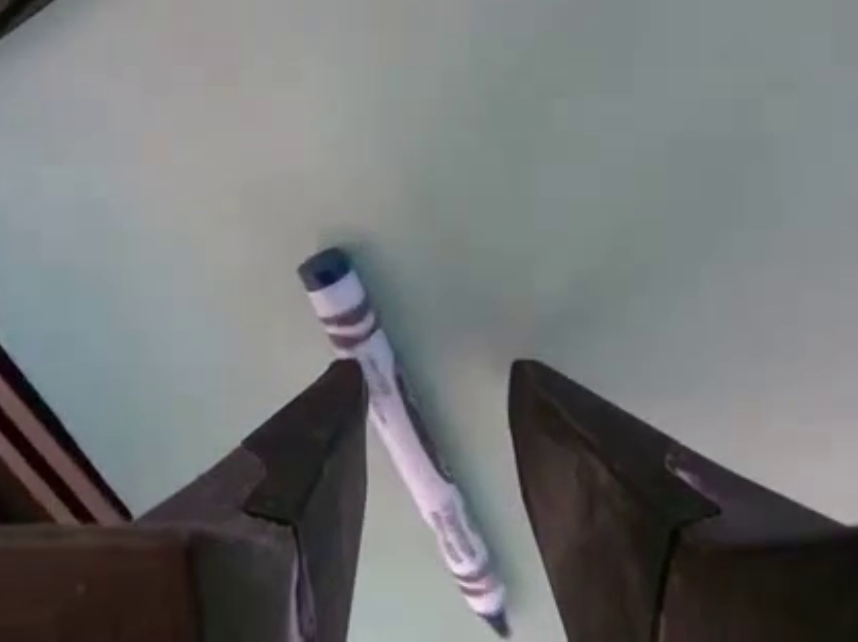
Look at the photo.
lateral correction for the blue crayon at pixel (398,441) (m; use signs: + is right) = -0.006
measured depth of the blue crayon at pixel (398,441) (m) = 0.114
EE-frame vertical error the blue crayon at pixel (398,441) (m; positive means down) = 0.010
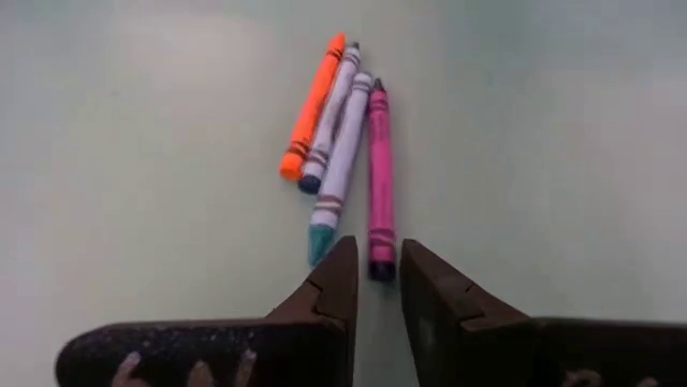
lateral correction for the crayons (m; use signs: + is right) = -0.013
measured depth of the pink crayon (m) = 0.114
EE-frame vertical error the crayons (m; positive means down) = -0.028
